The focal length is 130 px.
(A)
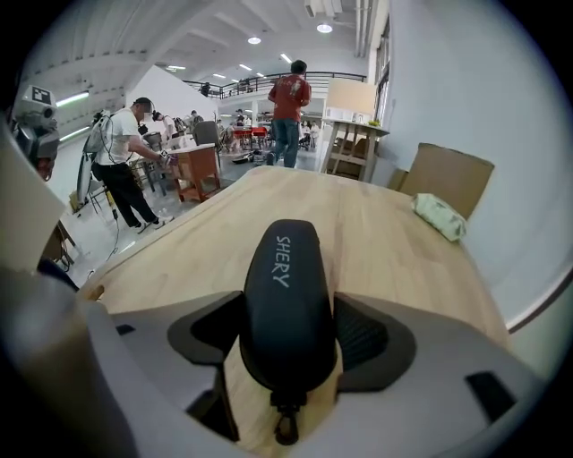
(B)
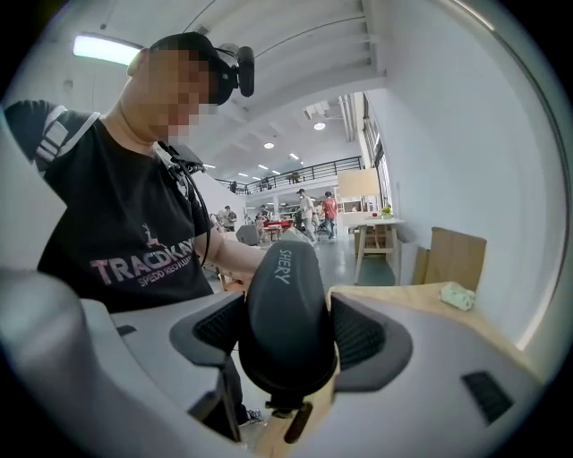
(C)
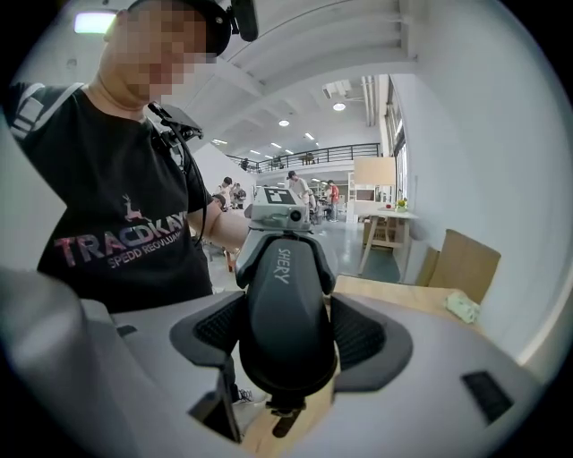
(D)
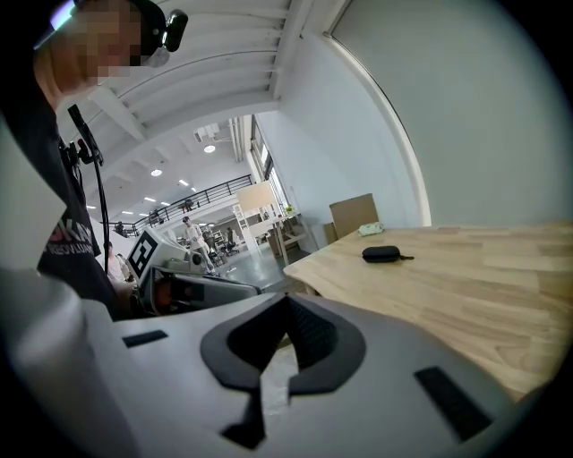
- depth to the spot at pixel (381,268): 45.8cm
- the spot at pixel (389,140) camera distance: 63.0cm
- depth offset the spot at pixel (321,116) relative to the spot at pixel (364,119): 33.6cm
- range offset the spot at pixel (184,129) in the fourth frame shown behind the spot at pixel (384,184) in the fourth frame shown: 41.5cm
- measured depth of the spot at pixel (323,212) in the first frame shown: 26.5cm
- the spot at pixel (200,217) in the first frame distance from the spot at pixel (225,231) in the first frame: 7.7cm
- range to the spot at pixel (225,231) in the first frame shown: 20.4cm
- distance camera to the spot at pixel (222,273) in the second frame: 188.4cm
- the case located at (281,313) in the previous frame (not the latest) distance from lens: 8.8cm
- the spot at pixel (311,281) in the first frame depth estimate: 10.5cm
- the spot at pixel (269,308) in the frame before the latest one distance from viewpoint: 9.0cm
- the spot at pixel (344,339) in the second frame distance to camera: 7.4cm
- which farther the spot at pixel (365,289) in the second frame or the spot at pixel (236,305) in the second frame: the spot at pixel (365,289) in the second frame
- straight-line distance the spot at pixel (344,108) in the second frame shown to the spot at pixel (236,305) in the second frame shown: 529.5cm
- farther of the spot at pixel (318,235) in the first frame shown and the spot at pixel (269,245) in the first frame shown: the spot at pixel (318,235) in the first frame shown
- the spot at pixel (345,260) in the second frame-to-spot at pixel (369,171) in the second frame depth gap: 34.8cm
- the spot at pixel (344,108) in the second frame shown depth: 325.6cm
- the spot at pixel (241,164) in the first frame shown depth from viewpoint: 235.9cm
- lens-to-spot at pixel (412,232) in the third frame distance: 102.0cm
